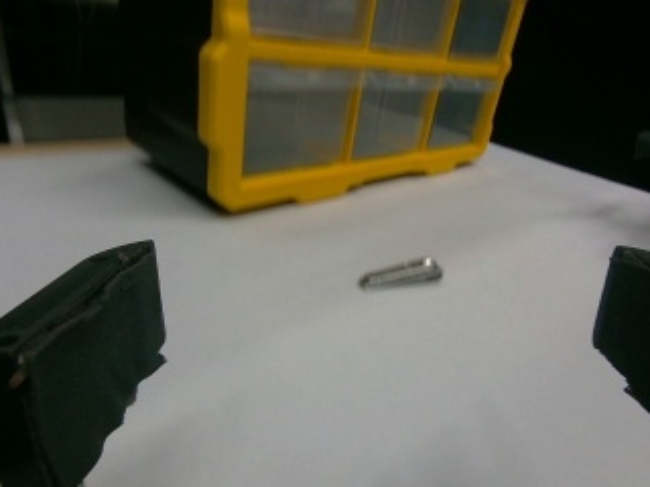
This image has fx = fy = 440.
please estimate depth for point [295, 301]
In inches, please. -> Close to 9.5 inches.
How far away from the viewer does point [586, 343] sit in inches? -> Somewhere near 9.4 inches.
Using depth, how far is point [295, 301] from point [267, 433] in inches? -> I'd say 3.4 inches.
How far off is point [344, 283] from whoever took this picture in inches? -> 10.4 inches or so.
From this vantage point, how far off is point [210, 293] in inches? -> About 9.4 inches.
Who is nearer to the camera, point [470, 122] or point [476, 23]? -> point [476, 23]
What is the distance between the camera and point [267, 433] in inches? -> I'd estimate 6.5 inches.
